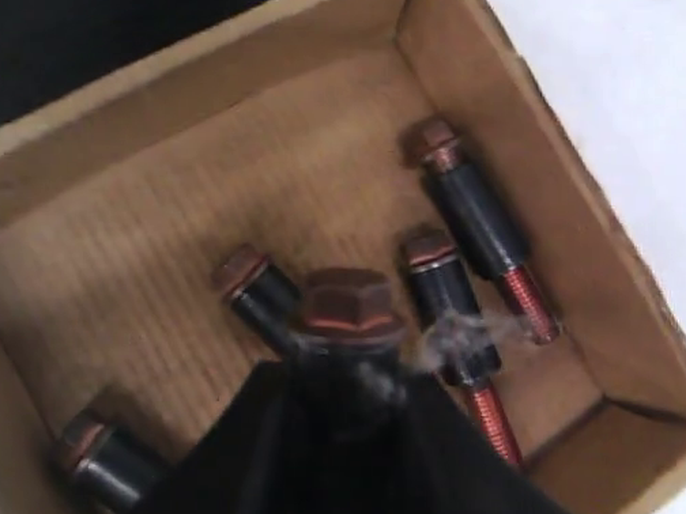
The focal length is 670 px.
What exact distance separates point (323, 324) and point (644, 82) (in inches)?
7.28

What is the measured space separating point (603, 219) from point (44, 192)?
15.3 centimetres

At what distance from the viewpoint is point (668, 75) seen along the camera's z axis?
9.36 inches

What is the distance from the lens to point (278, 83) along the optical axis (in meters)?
0.204

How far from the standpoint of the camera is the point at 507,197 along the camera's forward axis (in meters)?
0.210

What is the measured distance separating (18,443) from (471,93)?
6.10 inches

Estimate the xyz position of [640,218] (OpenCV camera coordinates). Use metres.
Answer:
(0.100, -0.013, 0.230)

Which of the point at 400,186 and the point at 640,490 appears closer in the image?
the point at 640,490

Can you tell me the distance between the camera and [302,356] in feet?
0.338

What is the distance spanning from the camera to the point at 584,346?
213mm

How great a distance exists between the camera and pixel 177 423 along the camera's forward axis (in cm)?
19.2

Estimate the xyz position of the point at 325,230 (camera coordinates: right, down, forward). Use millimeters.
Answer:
(-5, -8, 206)

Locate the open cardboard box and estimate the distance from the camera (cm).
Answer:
[165, 78], 16.8 cm

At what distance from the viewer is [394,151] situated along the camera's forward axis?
0.213m

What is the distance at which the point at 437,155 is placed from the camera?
0.657 ft

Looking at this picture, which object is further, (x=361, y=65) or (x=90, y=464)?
(x=361, y=65)

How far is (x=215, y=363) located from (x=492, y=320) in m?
0.085
